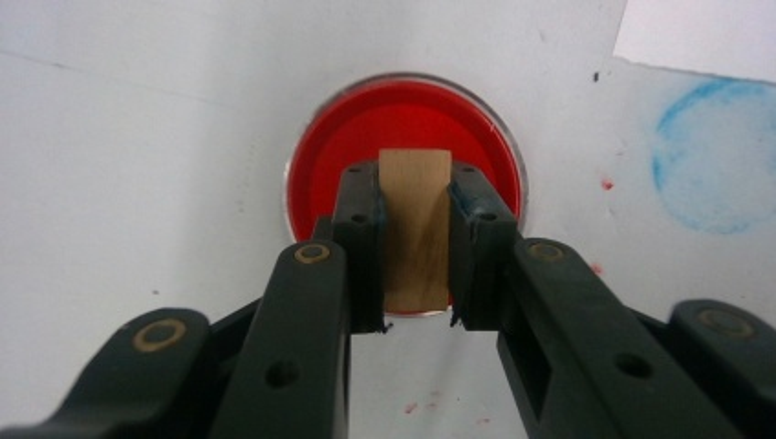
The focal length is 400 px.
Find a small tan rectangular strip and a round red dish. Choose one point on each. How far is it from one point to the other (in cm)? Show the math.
Small tan rectangular strip: at (412, 169), depth ≈ 9.3 cm
Round red dish: at (403, 112), depth ≈ 12.5 cm
Difference in the image plane ≈ 2.2 cm
Depth difference = 12.5 − 9.3 = 3.2 cm
Total distance = √(difference in the image plane² + depth difference²) = √(2.2² + 3.2²) = 3.9 cm
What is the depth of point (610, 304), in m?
0.06
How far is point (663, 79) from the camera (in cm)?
12.2
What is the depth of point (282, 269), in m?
0.07
